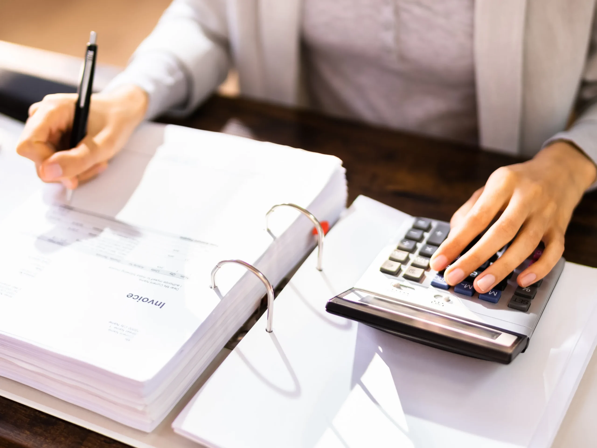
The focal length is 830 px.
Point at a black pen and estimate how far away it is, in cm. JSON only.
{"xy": [84, 97], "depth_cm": 68.1}
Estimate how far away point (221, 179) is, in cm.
65.1
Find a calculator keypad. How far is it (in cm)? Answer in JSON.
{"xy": [425, 248], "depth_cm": 59.1}
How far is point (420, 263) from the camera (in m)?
0.58
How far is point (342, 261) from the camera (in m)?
0.60
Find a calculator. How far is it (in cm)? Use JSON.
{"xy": [443, 304], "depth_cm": 54.1}
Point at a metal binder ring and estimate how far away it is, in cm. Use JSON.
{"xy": [260, 278], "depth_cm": 52.5}
